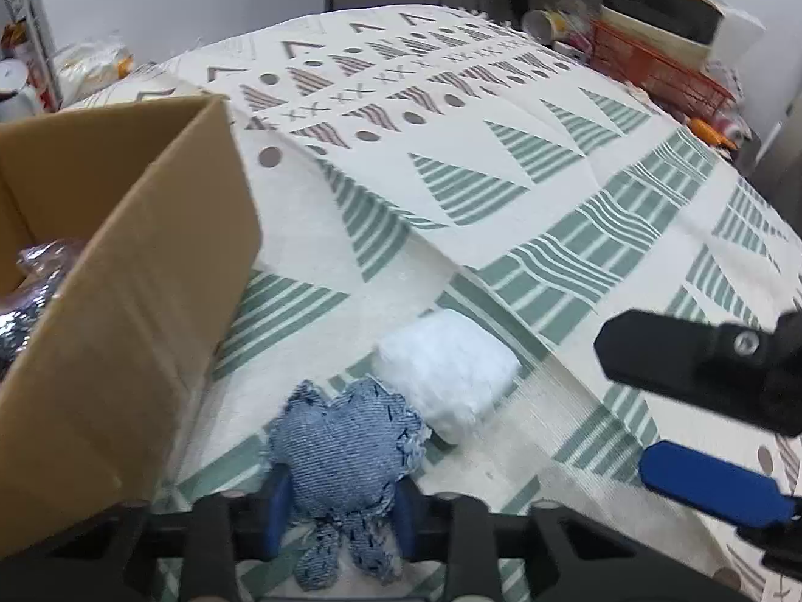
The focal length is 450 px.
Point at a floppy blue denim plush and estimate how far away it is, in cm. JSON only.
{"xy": [348, 449], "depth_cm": 13.9}
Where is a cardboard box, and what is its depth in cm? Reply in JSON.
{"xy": [81, 424], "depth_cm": 9.8}
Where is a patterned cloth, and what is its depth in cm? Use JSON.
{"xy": [429, 161], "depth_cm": 27.2}
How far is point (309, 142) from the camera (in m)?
0.283
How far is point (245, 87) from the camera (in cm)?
32.4
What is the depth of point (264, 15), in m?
1.139
